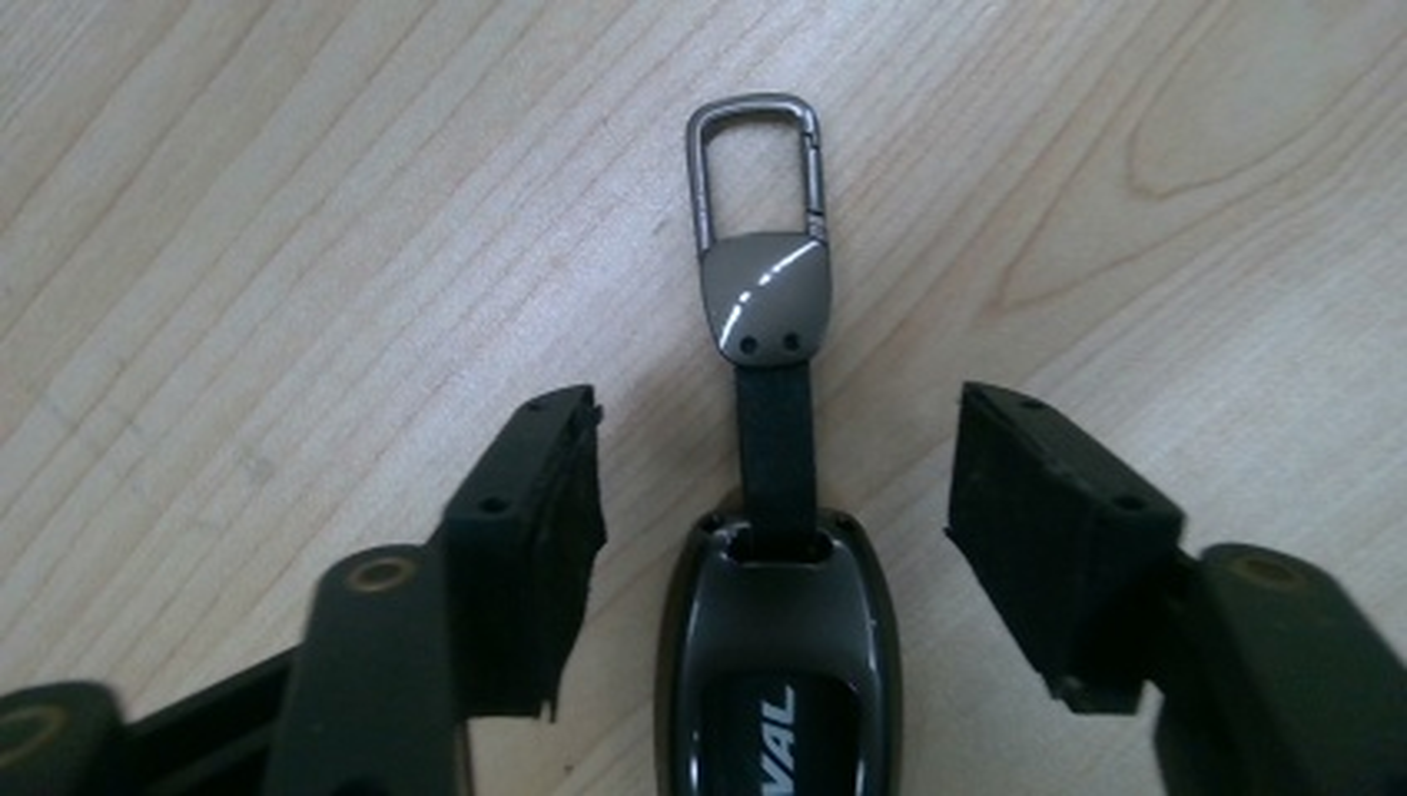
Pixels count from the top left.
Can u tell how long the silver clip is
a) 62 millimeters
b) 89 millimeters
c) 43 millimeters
c) 43 millimeters
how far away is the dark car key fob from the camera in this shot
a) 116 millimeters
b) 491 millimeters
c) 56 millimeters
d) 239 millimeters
a) 116 millimeters
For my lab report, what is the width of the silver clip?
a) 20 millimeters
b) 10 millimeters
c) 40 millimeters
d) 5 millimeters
a) 20 millimeters
